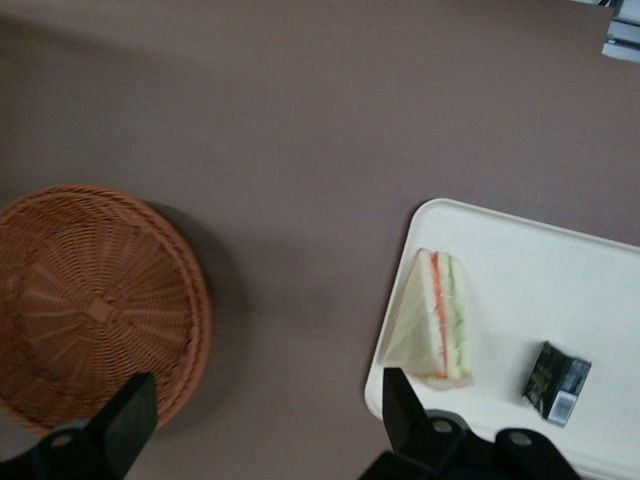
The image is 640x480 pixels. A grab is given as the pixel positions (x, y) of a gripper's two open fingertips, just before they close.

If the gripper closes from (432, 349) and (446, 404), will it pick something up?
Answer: Yes

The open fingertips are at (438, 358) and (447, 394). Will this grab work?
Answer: Yes

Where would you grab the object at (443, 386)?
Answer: [[438, 357], [450, 394]]

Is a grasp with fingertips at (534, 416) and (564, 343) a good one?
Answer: Yes

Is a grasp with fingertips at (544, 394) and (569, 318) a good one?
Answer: No

